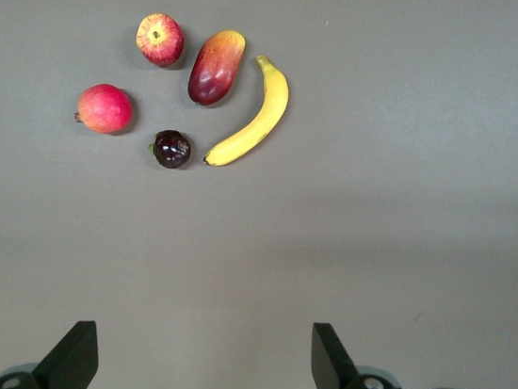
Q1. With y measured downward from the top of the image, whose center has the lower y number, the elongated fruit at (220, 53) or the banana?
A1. the elongated fruit

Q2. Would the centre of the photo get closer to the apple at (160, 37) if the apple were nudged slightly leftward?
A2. no

